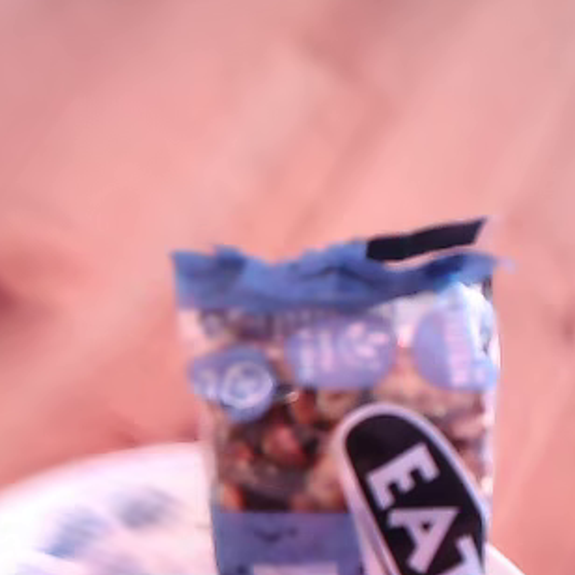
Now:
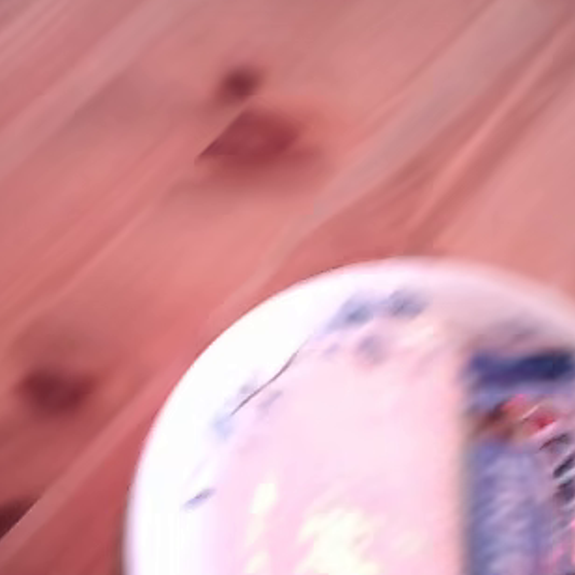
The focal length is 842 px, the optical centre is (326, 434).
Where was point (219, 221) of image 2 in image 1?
out of view
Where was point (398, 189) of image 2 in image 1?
[149, 336]
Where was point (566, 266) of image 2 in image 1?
hidden
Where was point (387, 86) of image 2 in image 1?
[122, 207]
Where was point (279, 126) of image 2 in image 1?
out of view
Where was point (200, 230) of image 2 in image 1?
out of view
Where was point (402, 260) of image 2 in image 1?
[163, 431]
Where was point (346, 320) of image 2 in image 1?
[63, 547]
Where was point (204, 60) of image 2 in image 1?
out of view
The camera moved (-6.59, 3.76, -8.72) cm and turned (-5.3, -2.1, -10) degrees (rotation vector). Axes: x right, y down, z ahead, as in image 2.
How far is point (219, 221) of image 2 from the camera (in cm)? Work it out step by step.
In image 1: out of view, so can't triangulate
Depth by eye ≈ 32.8 cm
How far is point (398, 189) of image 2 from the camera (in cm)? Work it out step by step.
In image 1: (149, 336)
Lens distortion: small
Corrected for the turn = (149, 336) rotated by (5.3, 2.1, 10) degrees = (205, 230)
Shift in x = 205 - 398 = -193 px
Pixels from centre = 205 - 326 = -121 px
Depth = (focal length * move right - pixels from centre * move ahead) / shift = (842 * (-6.59) - (-121) * (-8.72)) / (-193) = (-5548.78 - 1055.12) / (-193) = -6603.9 / (-193) = 34.2 cm
